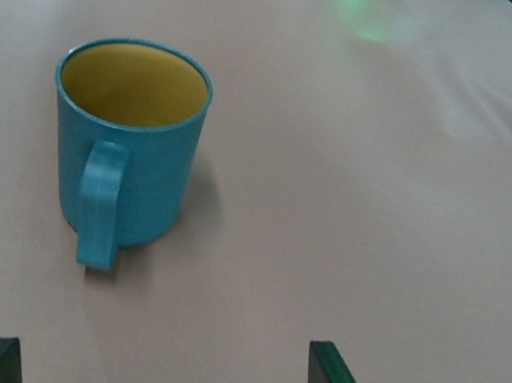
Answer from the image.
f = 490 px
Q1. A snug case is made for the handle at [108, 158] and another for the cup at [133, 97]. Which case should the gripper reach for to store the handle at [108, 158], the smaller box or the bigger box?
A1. the smaller box

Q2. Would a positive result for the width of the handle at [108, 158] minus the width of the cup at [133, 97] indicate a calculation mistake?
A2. yes

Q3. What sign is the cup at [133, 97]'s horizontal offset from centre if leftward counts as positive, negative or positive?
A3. positive

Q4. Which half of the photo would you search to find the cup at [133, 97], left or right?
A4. left

